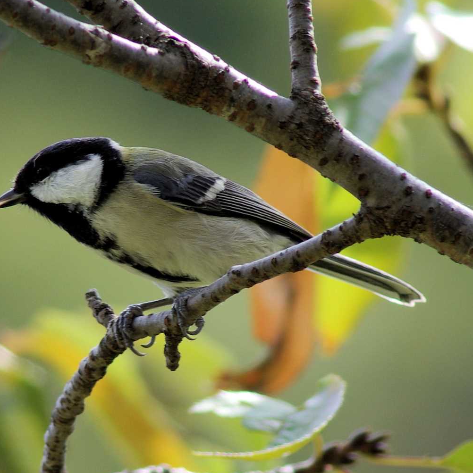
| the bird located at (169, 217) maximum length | 14.6cm. |
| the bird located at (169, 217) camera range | 47.1cm. |
